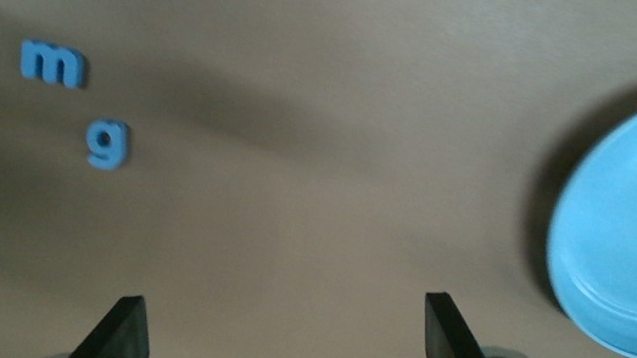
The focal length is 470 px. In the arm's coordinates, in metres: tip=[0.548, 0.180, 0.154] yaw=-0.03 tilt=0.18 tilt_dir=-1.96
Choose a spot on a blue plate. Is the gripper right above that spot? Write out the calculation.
Blue plate: at (627, 227)
Spot straight below the gripper: (314, 152)
Gap right in the image ≈ 0.211 m
Gap up in the image ≈ -0.049 m
Image right, in the arm's axes = (cos(yaw), sin(yaw)) = (cos(-0.03), sin(-0.03)) = (1.000, -0.030)
Image up, in the arm's axes = (-sin(yaw), cos(yaw)) = (0.030, 1.000)
Move = gap right * image right + gap up * image up = 0.211 * (1.000, -0.030) + (-0.049) * (0.030, 1.000) = (0.210, -0.055) m
Goal = tip + move = (0.548, 0.180) + (0.210, -0.055) = (0.758, 0.125) m
Length of the move = sqrt(0.210^2 + (-0.055)^2) = 0.217 m
Lined up (within 0.02 m)? 0.217 >= 0.02, so no
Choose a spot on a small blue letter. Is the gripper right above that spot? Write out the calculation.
Small blue letter: at (109, 135)
Spot straight below the gripper: (314, 152)
Gap right in the image ≈ -0.139 m
Gap up in the image ≈ 0.011 m
Image right, in the arm's axes = (cos(yaw), sin(yaw)) = (cos(-0.03), sin(-0.03)) = (1.000, -0.030)
Image up, in the arm's axes = (-sin(yaw), cos(yaw)) = (0.030, 1.000)
Move = gap right * image right + gap up * image up = -0.139 * (1.000, -0.030) + 0.011 * (0.030, 1.000) = (-0.139, 0.015) m
Goal = tip + move = (0.548, 0.180) + (-0.139, 0.015) = (0.409, 0.195) m
Length of the move = sqrt((-0.139)^2 + 0.015^2) = 0.140 m
Lined up (within 0.02 m)? 0.140 >= 0.02, so no
